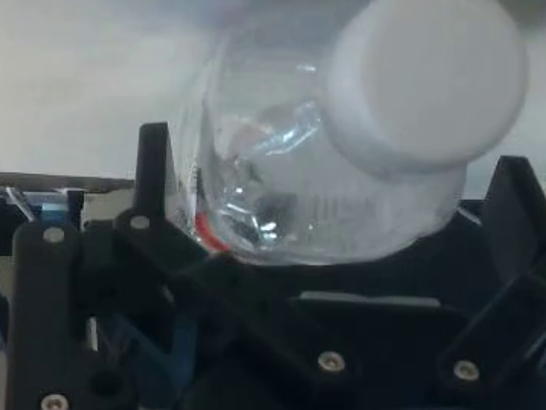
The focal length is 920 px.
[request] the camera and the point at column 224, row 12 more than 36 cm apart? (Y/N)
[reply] N.
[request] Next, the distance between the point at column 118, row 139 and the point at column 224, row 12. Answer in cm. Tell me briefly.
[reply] Just about 22.6 cm.
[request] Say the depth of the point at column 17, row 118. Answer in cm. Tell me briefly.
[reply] The camera is 38.2 cm from the point at column 17, row 118.
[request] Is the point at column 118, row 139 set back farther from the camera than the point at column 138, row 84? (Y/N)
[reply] Y.
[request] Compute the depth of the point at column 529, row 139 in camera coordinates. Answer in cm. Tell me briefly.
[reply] The depth is 44.4 cm.
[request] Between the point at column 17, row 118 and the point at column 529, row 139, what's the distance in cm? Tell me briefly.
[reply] Roughly 23.3 cm in a straight line.
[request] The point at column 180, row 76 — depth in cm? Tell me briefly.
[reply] I'd say 29.9 cm.
